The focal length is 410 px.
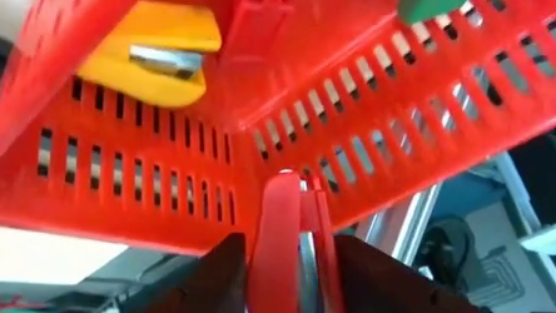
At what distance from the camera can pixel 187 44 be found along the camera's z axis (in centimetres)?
11.5

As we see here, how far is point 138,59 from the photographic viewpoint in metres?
0.114

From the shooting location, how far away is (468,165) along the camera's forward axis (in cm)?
12.9

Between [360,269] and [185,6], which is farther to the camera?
[185,6]

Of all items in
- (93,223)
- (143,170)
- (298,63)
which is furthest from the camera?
(298,63)

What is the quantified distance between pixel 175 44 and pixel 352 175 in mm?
77

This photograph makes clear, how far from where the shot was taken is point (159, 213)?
0.412 feet

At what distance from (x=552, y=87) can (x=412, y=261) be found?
80 millimetres

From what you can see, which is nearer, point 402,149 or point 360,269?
point 360,269

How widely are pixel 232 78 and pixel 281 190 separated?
65mm

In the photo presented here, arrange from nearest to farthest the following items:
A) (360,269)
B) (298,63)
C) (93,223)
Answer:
(360,269)
(93,223)
(298,63)

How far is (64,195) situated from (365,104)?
10.3cm

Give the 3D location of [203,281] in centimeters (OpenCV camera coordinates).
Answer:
(-1.4, 2.3, 7.2)

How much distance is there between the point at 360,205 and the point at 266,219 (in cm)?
5.8

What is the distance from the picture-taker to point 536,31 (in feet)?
0.405

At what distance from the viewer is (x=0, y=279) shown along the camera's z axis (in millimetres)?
247

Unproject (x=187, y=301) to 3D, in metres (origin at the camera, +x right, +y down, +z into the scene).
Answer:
(-0.015, 0.024, 0.065)

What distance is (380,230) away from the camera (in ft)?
0.522

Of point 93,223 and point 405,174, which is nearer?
point 93,223

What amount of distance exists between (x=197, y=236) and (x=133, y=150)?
0.116 ft

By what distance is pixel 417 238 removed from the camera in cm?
16.2

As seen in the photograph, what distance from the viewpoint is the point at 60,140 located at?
106 mm

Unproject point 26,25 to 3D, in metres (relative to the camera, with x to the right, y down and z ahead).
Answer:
(-0.065, -0.034, 0.103)
